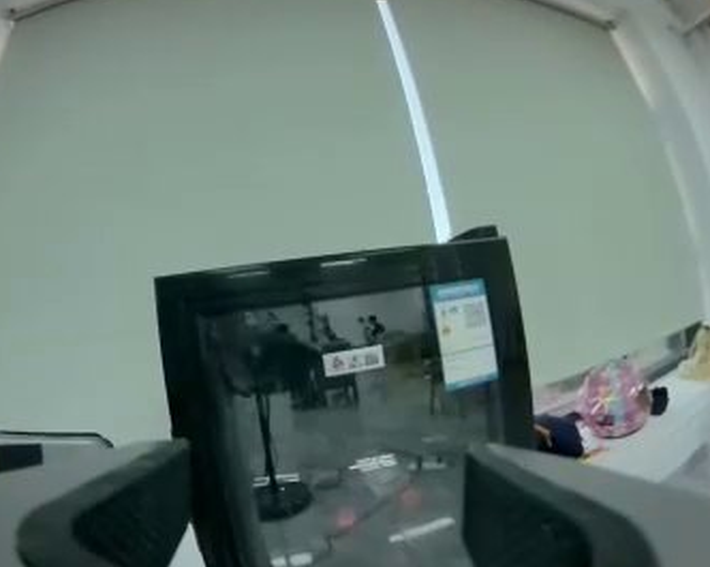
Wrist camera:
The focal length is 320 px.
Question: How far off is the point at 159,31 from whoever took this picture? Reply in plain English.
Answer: From the lens, the point at 159,31 is about 92.6 cm away.

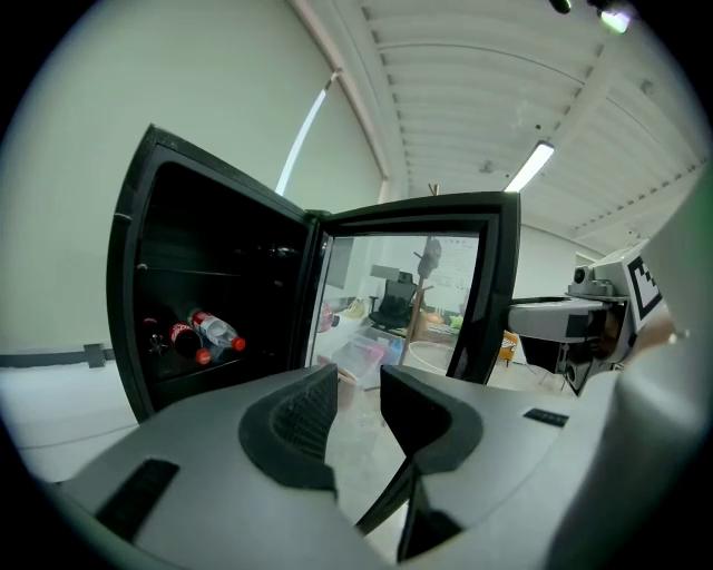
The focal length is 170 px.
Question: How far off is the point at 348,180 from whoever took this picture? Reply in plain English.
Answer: From the lens, the point at 348,180 is about 156.7 cm away.

